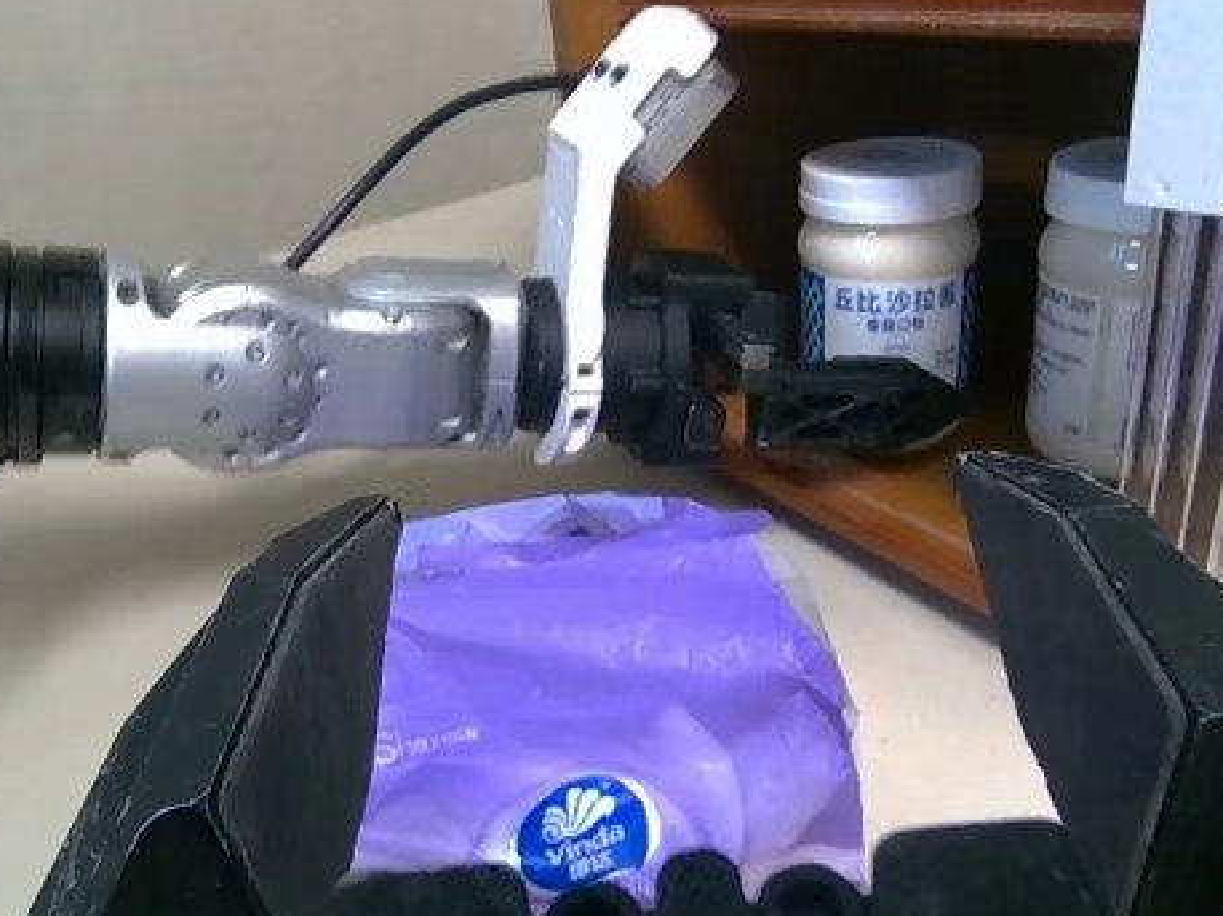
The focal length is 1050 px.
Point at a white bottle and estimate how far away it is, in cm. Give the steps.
Pixel: (887, 241)
Endpoints: (883, 352), (893, 136)
Span in the image = √((893 − 883)² + (352 − 136)²) = 216 px
True span ≈ 6.9 cm
Distance = focal length × true span ÷ span in the image = 1050 × 6.9 ÷ 216 = 33.5 cm
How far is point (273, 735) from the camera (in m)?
0.075
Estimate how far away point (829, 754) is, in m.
0.190
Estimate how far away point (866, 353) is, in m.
0.322
